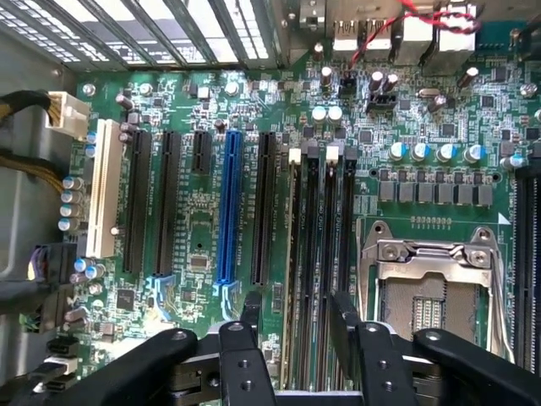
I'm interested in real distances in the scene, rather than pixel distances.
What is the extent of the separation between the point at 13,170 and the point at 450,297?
25.8cm

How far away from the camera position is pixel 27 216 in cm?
20.0

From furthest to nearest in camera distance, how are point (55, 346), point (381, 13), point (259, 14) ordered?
point (55, 346) → point (381, 13) → point (259, 14)

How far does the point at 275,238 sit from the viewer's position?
0.653ft

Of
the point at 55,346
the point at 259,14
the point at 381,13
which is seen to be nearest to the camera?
the point at 259,14

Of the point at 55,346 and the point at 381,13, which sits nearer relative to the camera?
the point at 381,13

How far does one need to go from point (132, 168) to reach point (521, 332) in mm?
238

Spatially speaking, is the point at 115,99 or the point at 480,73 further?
the point at 115,99

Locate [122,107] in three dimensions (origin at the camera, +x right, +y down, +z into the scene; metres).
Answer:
(-0.097, -0.066, 0.219)

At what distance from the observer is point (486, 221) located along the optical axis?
182mm

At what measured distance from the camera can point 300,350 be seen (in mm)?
190

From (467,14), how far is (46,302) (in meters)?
0.28

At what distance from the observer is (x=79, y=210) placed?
0.22 metres

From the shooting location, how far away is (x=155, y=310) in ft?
0.68

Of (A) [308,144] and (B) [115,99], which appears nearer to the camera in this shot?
(A) [308,144]

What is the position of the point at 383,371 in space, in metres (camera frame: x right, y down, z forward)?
(0.028, 0.041, 0.081)

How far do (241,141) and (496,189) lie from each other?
147 millimetres

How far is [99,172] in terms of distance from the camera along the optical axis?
0.20m

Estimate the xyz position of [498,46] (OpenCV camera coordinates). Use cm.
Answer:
(12.7, -9.0, 18.4)

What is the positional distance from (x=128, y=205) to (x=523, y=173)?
0.739 ft

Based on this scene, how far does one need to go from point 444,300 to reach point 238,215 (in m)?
0.12

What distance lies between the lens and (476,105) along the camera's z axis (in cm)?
18.7

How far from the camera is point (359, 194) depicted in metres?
0.19
